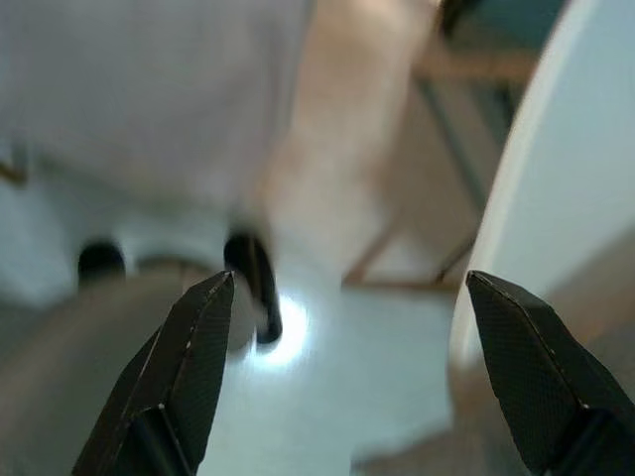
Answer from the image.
(1) how far away is the spot at (144, 426) from the spot at (515, 434)
[centimetres]
Solution: 7.6
(2) how far away is the spot at (283, 228) from the spot at (303, 374)
[centimetres]
Solution: 22.5
(3) how far away is the spot at (190, 336) from the spot at (140, 395)
[centimetres]
Solution: 1.5
